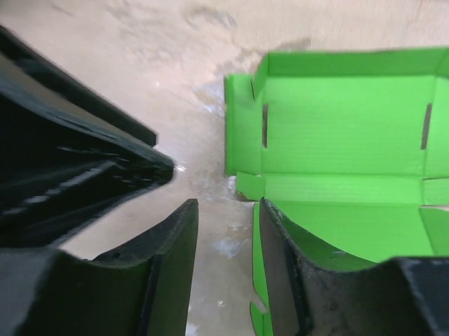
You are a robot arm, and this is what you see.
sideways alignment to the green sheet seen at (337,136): right by 0.09 meters
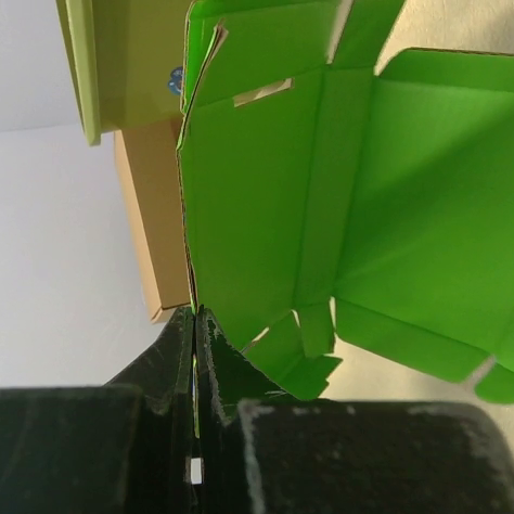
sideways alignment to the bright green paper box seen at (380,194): right by 0.07 meters
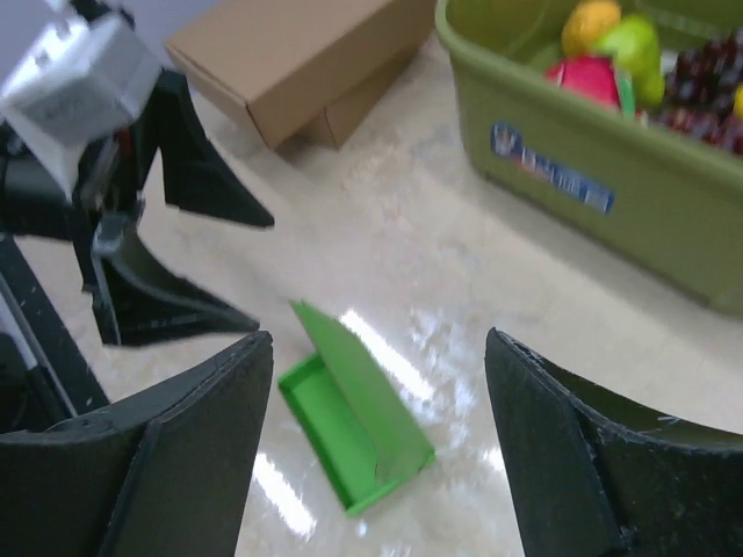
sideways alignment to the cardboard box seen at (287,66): left by 0.09 meters
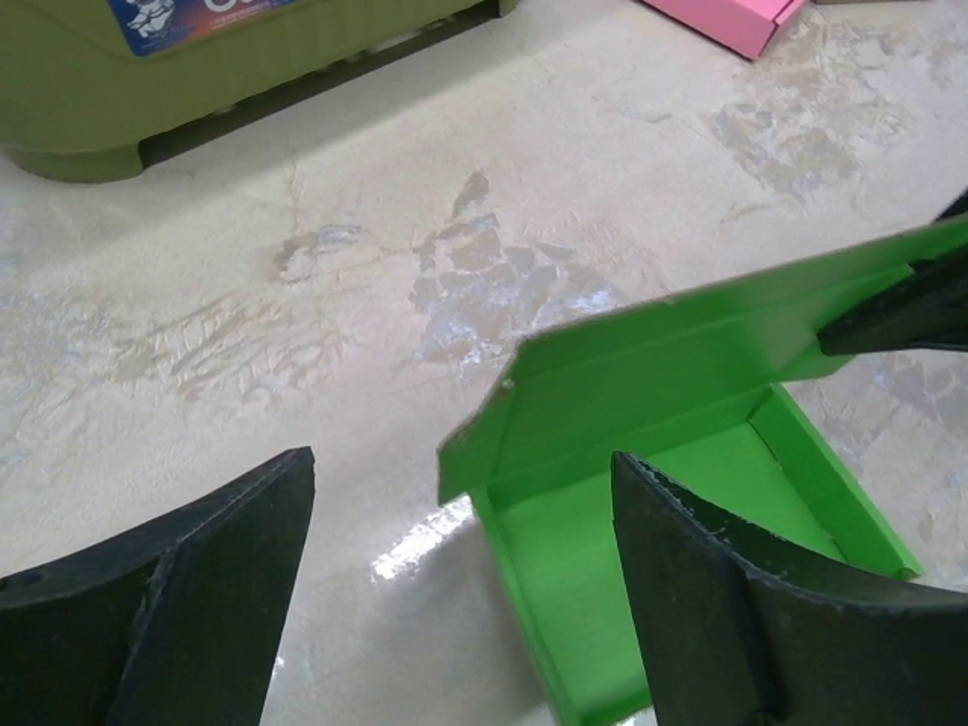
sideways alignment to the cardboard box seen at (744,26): right by 0.17 meters
